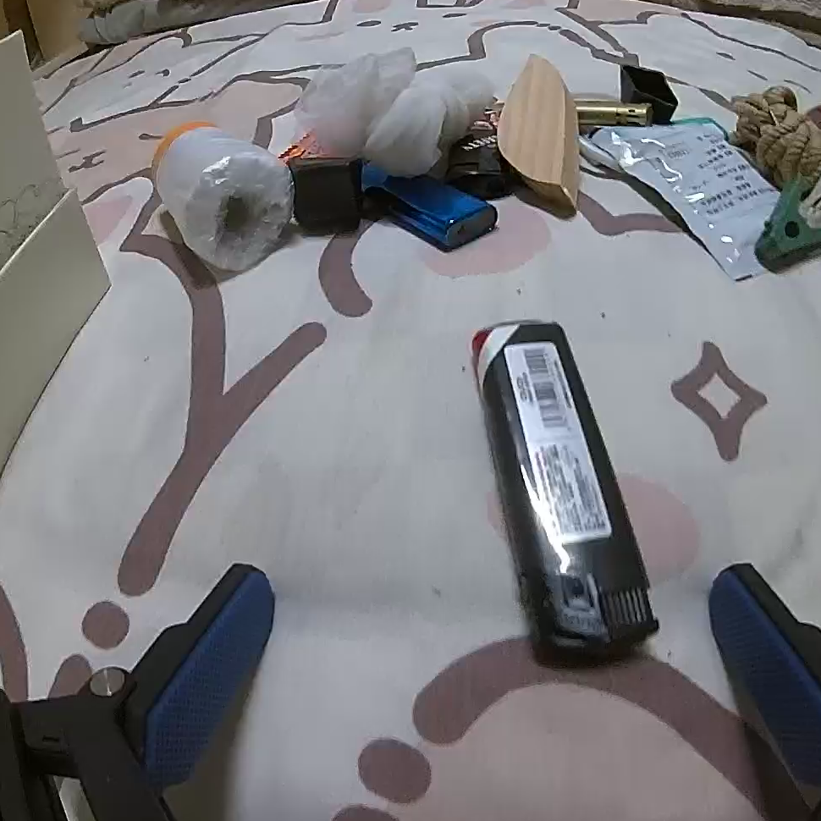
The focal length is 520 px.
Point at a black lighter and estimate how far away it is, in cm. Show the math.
Location: (561, 486)
Edges: (502, 505), (615, 477)
Span in the image = √((615 - 502)² + (505 - 477)²) = 116 px
Real span ≈ 2.3 cm
Distance from the camera = focal length × real span / span in the image = 520 × 2.3 / 116 = 10.3 cm
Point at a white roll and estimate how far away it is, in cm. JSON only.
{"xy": [231, 198], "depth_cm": 14.9}
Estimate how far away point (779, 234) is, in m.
0.15
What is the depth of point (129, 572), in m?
0.10
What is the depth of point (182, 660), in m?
0.07
